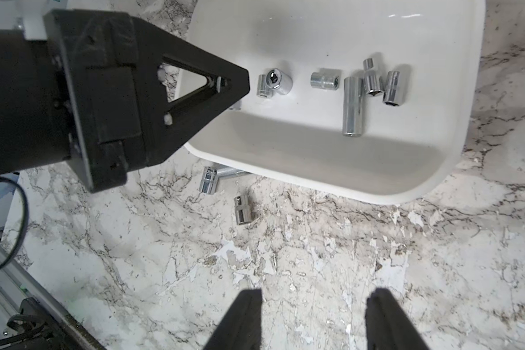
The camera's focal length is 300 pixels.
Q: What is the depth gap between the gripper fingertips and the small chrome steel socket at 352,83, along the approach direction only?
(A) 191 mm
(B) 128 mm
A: (A)
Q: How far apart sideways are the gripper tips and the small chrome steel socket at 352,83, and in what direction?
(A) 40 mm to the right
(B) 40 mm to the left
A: (A)
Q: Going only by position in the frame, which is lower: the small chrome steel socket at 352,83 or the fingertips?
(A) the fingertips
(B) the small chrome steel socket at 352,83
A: (A)
